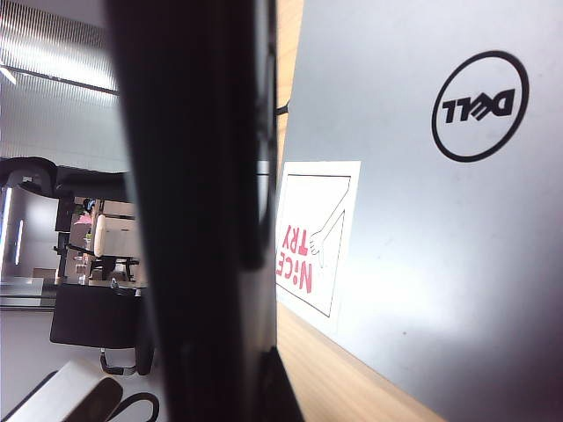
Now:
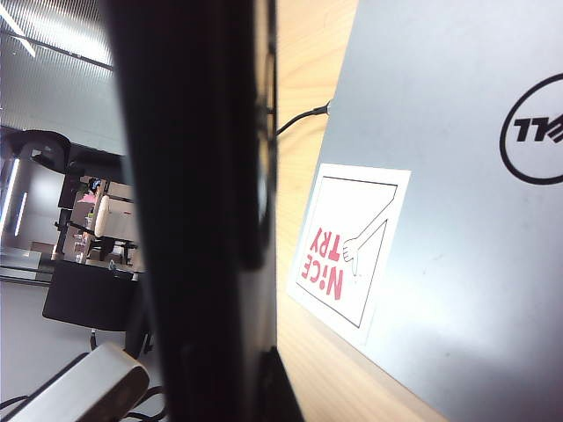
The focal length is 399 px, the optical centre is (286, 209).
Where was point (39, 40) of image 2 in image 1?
[17, 67]
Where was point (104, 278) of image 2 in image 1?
[107, 297]
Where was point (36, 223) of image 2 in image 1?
[36, 250]
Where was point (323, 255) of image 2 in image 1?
[293, 251]
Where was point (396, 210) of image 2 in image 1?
[351, 200]
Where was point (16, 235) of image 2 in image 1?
[16, 263]
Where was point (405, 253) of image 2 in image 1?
[362, 241]
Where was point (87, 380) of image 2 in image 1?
[62, 395]
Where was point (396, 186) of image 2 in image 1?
[349, 177]
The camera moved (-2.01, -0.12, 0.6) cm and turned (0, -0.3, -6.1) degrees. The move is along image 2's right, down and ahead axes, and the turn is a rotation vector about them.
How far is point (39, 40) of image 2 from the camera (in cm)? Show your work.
In image 1: (17, 67)
Lens distortion: small
Corrected for the turn = (17, 67) rotated by (0, 0.3, 6.1) degrees = (37, 40)
Parallax in x = 37 - 39 = -2 px, too small to triangulate
Estimated depth ≈ 346.3 cm
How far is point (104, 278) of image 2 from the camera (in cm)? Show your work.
In image 1: (107, 297)
Lens distortion: small
Corrected for the turn = (107, 297) rotated by (0, 0.3, 6.1) degrees = (101, 277)
Parallax in x = 101 - 104 = -3 px, too small to triangulate
Estimated depth ≈ 251.6 cm
